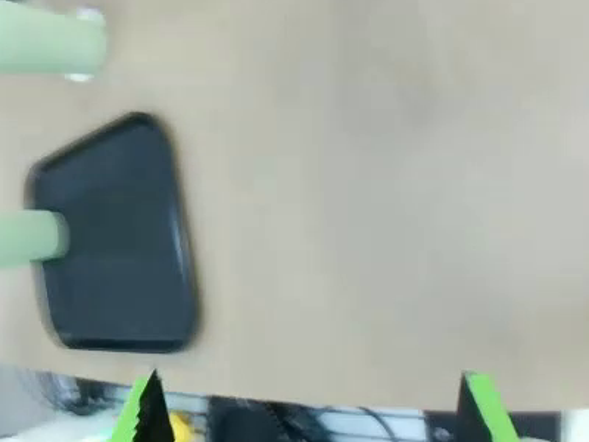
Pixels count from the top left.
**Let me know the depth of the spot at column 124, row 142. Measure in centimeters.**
around 58.6 centimeters

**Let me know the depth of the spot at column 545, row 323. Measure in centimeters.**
around 33.7 centimeters

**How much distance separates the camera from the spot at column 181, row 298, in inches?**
around 21.6 inches

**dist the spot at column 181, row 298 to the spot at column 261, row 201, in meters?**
around 0.148 meters

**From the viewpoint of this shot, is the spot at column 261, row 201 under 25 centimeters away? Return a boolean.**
false

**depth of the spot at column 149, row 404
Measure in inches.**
around 4.9 inches

